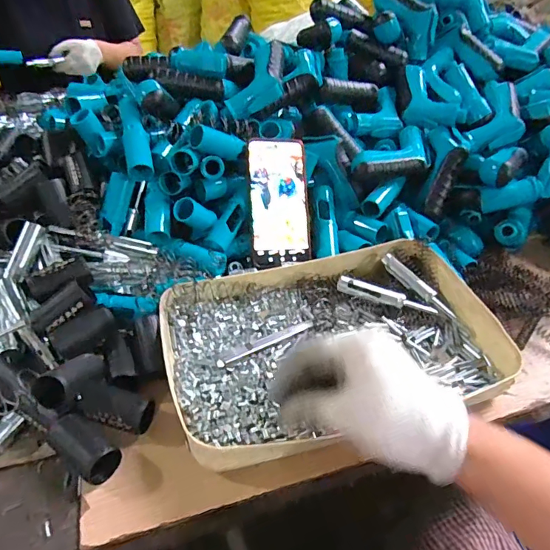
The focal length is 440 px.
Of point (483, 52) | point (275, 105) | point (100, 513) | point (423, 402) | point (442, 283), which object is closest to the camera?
point (423, 402)

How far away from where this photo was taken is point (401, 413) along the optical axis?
259mm

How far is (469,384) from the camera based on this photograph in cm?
43.9

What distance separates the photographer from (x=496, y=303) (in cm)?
54.0

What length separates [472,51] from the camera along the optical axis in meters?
0.727

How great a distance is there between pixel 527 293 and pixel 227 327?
367 millimetres

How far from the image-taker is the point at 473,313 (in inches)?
19.23

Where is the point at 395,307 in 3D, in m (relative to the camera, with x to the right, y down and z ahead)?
(0.137, 0.037, 0.505)

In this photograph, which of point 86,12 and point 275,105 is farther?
point 86,12

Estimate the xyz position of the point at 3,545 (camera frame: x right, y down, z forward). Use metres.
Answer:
(-0.213, 0.212, 0.348)

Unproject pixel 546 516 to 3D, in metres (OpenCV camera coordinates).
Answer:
(0.156, 0.139, 0.254)

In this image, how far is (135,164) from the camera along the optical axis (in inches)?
20.33

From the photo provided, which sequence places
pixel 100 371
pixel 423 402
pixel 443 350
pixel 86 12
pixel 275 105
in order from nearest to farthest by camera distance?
1. pixel 423 402
2. pixel 100 371
3. pixel 443 350
4. pixel 275 105
5. pixel 86 12

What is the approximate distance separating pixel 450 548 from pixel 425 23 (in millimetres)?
733

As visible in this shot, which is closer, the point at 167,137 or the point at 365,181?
the point at 167,137

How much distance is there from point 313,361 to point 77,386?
233 mm

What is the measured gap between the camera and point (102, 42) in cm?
124.2

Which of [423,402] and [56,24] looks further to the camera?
[56,24]

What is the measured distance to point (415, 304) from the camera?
0.507 m

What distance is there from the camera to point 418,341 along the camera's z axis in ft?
1.597

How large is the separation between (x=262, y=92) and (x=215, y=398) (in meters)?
0.394

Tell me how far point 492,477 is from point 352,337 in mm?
114

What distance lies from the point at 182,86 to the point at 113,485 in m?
0.488
